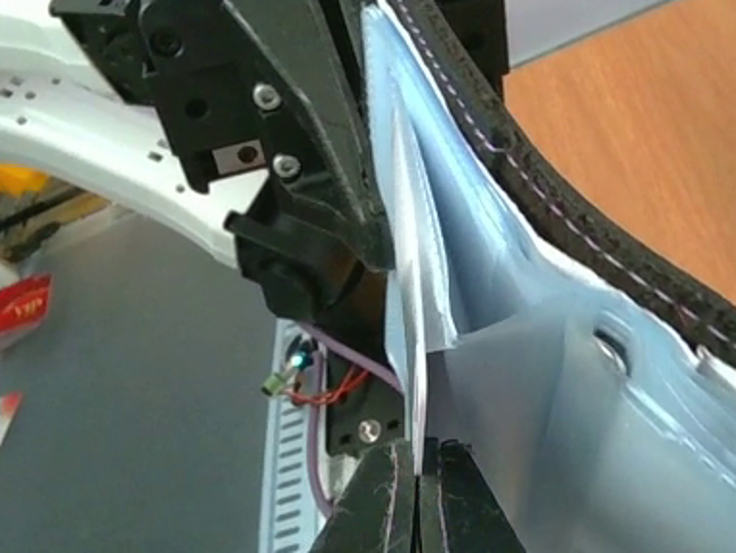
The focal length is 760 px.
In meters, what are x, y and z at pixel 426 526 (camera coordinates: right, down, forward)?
(0.006, 0.024, 0.075)

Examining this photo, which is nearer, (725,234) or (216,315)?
(725,234)

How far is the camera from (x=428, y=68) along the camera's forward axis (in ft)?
0.37

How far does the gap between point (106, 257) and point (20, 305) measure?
0.09 m

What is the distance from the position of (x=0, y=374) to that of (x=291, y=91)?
70.0cm

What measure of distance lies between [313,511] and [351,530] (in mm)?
438

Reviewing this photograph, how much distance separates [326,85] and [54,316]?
27.26 inches

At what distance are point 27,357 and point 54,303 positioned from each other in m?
0.06

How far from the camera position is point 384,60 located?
120 mm

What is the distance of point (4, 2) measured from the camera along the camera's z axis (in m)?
0.35

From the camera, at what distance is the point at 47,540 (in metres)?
0.60

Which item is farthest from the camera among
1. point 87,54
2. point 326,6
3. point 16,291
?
point 16,291

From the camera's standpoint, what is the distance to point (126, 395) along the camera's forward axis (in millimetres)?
651

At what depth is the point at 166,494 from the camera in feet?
1.85

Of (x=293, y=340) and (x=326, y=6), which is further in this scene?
(x=293, y=340)

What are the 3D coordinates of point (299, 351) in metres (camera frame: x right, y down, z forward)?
(-0.048, 0.053, 0.554)

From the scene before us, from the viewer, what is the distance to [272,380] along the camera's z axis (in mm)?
515

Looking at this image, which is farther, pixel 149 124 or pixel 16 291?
pixel 16 291

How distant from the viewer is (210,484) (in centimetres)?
54.8

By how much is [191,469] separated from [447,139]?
50.1cm

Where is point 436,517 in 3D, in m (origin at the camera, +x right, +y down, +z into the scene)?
(0.007, 0.024, 0.076)

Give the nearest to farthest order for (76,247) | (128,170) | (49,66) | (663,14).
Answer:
(49,66)
(128,170)
(663,14)
(76,247)

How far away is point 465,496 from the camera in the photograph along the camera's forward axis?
79mm
